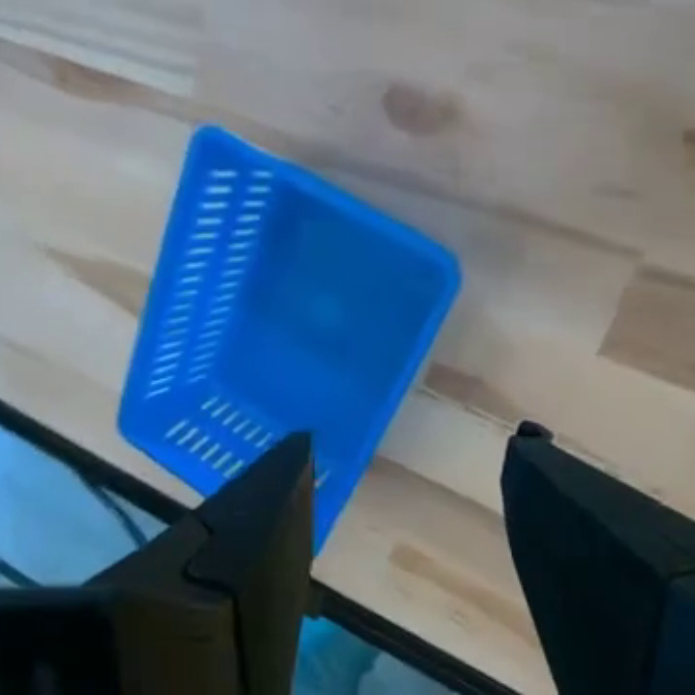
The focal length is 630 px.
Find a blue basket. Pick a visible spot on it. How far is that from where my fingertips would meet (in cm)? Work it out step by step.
Where the fingertips would meet: at (412, 456), depth ≈ 10.9 cm
Blue basket: at (305, 290), depth ≈ 29.4 cm
Forward = object depth - fingertip depth = 29.4 - 10.9 = 18.5 cm
Right of the fingertips ≈ -3.2 cm
Down from the fingertips ≈ -4.7 cm
Straight-line distance = sqrt(forward^2 + right^2 + down^2) = sqrt(18.5^2 + (-3.2)^2 + (-4.7)^2) = 19.4 cm
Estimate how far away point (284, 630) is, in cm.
7.9
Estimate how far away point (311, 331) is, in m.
0.300
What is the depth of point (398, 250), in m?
0.268
